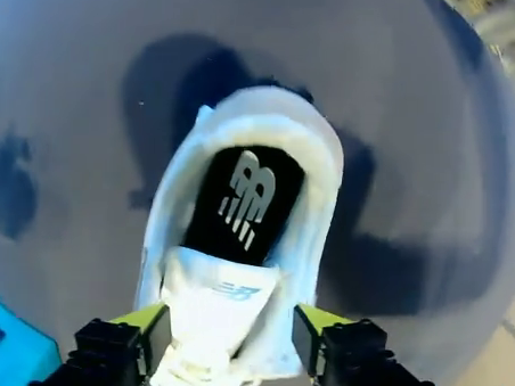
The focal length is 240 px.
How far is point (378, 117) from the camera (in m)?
0.172
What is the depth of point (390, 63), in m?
0.156
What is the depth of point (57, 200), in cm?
19.4
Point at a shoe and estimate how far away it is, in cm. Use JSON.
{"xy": [238, 226], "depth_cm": 15.6}
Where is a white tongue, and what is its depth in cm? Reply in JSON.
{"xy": [240, 290], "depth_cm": 12.3}
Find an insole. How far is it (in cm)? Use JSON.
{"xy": [253, 182], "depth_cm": 14.7}
